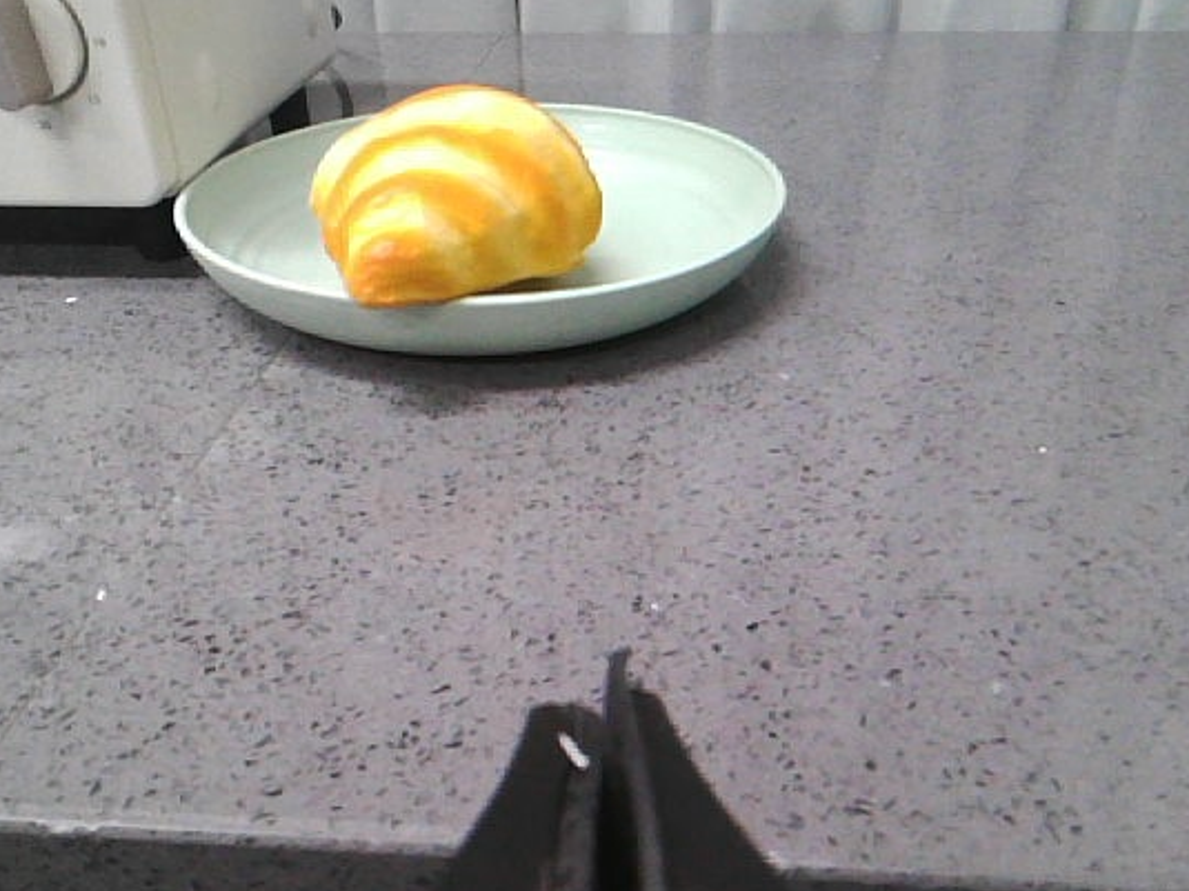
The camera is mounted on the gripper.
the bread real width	7.7 cm
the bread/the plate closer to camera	the bread
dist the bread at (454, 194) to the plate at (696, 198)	14.5 cm
